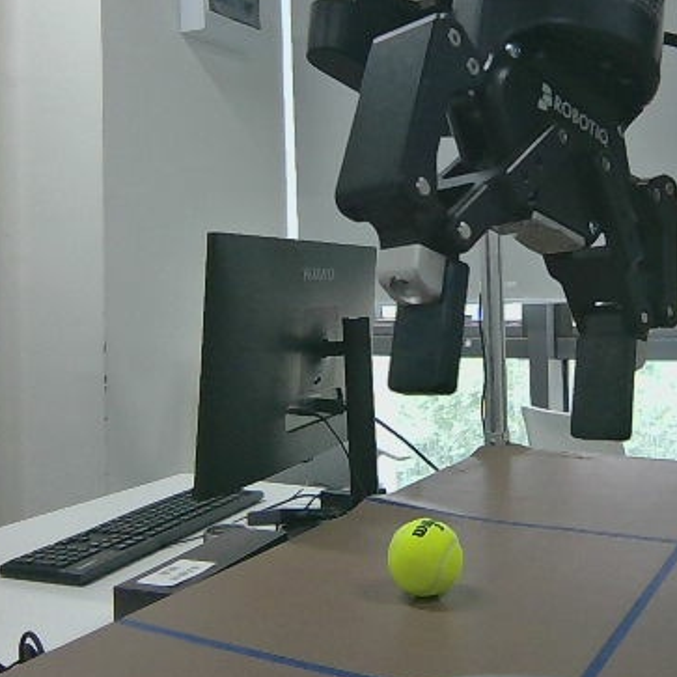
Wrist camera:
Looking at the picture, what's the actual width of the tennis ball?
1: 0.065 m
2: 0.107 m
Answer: 1
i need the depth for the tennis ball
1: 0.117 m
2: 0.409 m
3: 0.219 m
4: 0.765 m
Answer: 4
